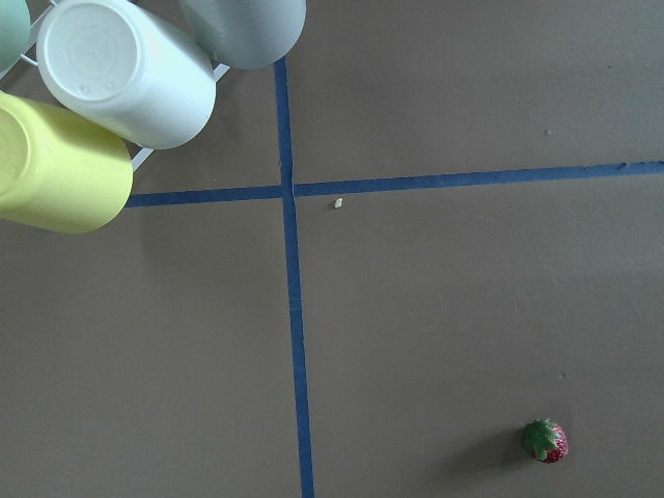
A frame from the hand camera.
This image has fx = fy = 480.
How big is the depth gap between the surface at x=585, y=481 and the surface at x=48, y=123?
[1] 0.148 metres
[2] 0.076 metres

[1] 0.148 metres

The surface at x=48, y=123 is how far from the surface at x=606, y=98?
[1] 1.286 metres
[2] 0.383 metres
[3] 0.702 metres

[2] 0.383 metres

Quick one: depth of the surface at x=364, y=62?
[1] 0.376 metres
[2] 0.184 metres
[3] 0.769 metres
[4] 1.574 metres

[1] 0.376 metres

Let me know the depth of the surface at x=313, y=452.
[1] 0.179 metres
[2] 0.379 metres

[2] 0.379 metres

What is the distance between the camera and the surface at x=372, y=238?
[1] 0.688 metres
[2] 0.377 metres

[2] 0.377 metres

